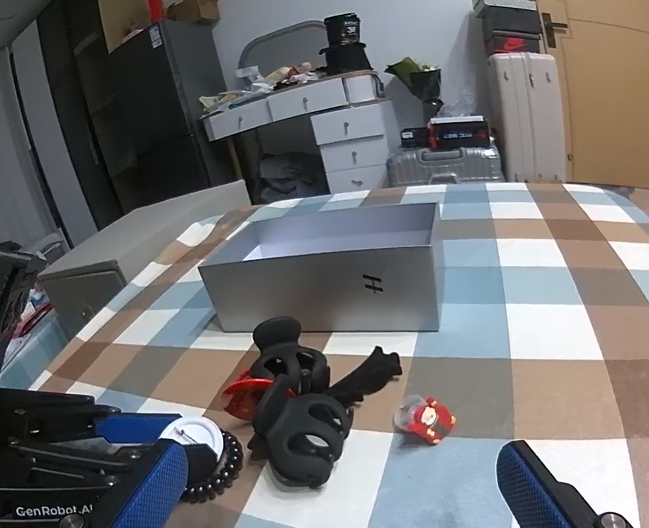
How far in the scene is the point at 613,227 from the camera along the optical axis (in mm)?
332

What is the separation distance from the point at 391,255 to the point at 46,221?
358.3 centimetres

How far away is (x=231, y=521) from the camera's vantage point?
0.475 feet

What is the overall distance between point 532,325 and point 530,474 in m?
0.175

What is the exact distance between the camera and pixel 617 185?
1.697 metres

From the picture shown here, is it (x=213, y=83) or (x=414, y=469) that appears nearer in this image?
(x=414, y=469)

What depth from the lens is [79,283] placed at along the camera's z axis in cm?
58.3

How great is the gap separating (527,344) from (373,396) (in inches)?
4.19

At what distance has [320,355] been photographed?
0.704 ft

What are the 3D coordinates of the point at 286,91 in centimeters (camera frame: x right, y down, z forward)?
(-19.3, -85.7, 168.2)

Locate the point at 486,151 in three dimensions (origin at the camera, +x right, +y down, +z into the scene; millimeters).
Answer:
(620, -467, 1322)

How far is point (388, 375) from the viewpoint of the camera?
208mm

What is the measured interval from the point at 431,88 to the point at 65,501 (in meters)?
2.012

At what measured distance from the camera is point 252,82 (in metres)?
1.857

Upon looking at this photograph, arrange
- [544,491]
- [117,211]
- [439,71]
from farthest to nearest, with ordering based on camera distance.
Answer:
[117,211]
[439,71]
[544,491]

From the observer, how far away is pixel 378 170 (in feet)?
5.756

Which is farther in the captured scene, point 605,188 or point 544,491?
point 605,188

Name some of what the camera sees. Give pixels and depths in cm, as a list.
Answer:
- red charm [424,416]: 15.7 cm
- badge [199,434]: 18.3 cm
